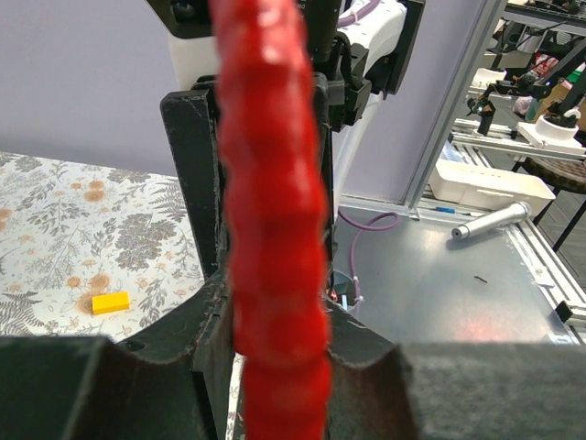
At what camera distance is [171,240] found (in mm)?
699

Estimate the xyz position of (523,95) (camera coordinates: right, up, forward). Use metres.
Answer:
(0.684, 0.370, 1.213)

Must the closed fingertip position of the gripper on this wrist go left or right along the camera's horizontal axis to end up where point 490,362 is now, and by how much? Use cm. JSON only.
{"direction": "right", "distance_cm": 2.8}

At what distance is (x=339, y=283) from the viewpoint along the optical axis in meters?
0.68

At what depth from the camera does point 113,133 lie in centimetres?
84.4

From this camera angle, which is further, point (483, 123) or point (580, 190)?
point (580, 190)

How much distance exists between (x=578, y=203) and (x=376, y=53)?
2801 mm

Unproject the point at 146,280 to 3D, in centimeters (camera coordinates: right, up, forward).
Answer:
(-23.5, -9.6, 61.7)

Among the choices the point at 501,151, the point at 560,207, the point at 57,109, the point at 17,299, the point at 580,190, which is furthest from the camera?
the point at 560,207

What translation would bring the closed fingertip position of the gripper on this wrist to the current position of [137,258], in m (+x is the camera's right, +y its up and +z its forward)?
(-0.252, -0.044, 0.501)

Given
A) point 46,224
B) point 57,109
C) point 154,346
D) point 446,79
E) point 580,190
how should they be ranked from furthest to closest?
point 580,190, point 57,109, point 446,79, point 46,224, point 154,346

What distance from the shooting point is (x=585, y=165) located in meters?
1.56

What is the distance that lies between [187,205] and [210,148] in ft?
0.09

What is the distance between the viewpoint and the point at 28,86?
2.570 feet

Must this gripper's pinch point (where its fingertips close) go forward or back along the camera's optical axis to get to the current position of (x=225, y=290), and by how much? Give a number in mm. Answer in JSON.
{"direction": "back", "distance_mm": 35}

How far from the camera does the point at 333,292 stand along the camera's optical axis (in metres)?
0.66

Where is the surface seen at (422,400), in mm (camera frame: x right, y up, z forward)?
(11, -15, 33)

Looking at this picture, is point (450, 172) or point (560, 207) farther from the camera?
point (560, 207)

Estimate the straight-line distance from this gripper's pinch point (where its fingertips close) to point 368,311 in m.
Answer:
0.53

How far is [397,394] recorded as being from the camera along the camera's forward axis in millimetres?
38

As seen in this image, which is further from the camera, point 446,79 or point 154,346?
point 446,79

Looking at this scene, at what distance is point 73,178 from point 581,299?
1.02 metres

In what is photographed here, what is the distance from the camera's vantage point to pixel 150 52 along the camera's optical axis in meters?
0.74

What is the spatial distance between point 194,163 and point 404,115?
709mm

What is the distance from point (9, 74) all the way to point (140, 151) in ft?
0.97

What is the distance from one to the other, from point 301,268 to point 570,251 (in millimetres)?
2843

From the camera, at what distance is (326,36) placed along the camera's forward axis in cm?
23.2
